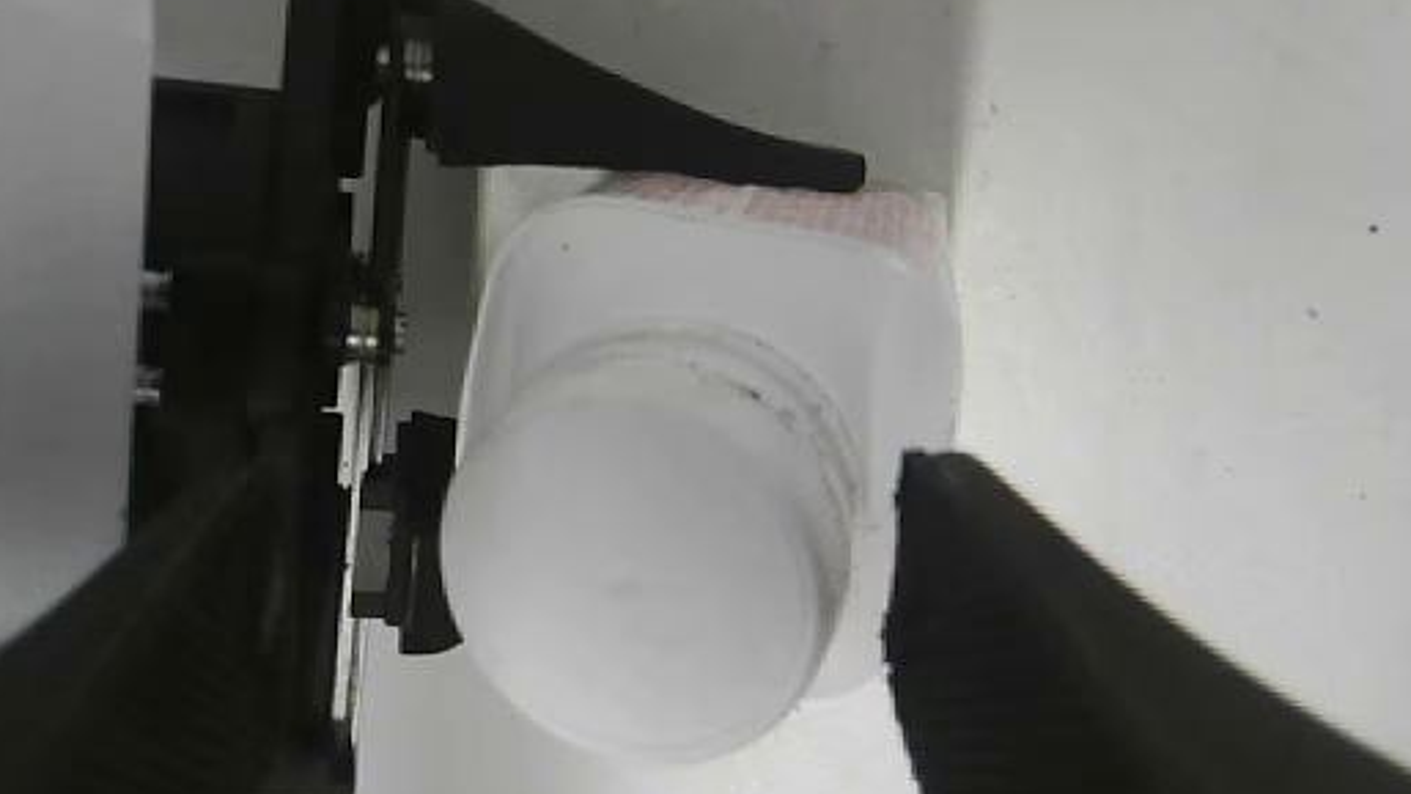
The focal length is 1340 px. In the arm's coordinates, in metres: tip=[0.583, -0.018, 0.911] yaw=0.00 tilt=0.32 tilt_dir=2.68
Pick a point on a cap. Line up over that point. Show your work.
Cap: at (640, 556)
Spot straight below the gripper: (592, 558)
Error right in the image ≈ 0.004 m
Error up in the image ≈ 0.000 m
Image right, in the arm's axes = (cos(yaw), sin(yaw)) = (cos(0.00), sin(0.00)) = (1.000, 0.000)
Image up, in the arm's axes = (-sin(yaw), cos(yaw)) = (0.000, 1.000)
Move = error right × image right + error up × image up = 0.004 × (1.000, 0.000) + 0.000 × (0.000, 1.000) = (0.004, 0.000) m
Goal = tip + move = (0.583, -0.018) + (0.004, 0.000) = (0.587, -0.018) m
Length of the move = √(0.004² + 0.000²) = 0.004 m
Lined up before the move (within 0.02 m)? 0.004 < 0.02, so yes
